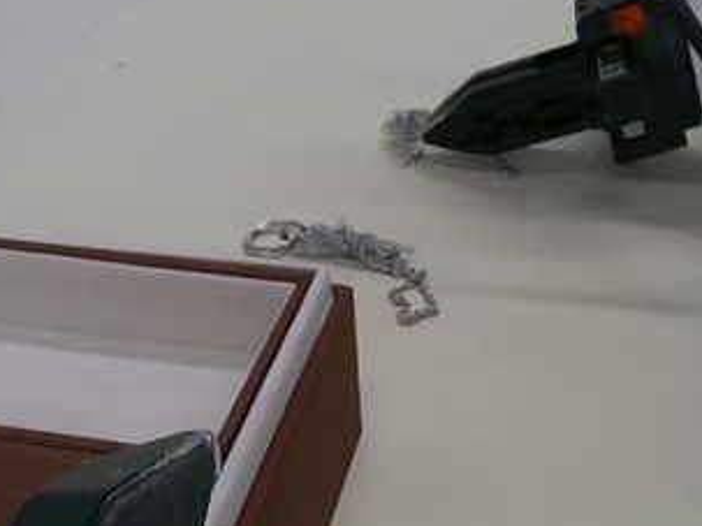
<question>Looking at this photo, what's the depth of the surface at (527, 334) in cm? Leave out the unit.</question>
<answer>28.8</answer>
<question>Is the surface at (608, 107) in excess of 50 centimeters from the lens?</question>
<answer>no</answer>
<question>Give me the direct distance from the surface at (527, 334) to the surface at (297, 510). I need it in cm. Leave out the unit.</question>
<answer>11.8</answer>
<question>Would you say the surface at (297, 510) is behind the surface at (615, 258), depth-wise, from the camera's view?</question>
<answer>no</answer>
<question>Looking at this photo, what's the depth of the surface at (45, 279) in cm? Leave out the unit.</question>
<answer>23.9</answer>
